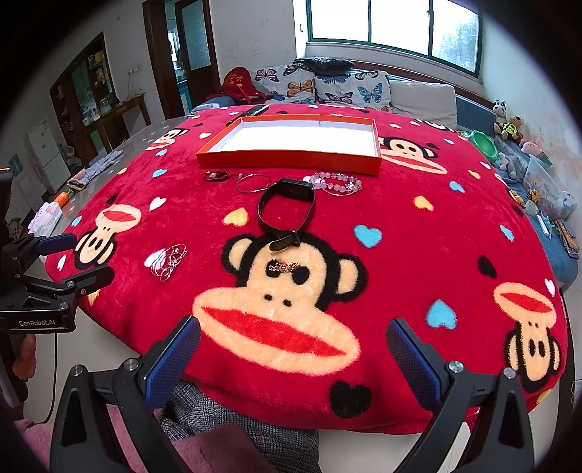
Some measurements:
Input: Estimate the real-world distance between the spot at (452,123) and the spot at (283,234). (in m) Digits only.
Output: 1.956
Input: Estimate the real-world distance between the spot at (157,110) and the spot at (280,366). (in m) Digits only.
Output: 3.062
Input: Estimate the real-world distance between the spot at (349,350) and the spot at (108,259). (in m) Digits only.
Output: 0.305
Input: Please report the distance between the lens and the spot at (349,350). (in m) Digits only.
Output: 0.153
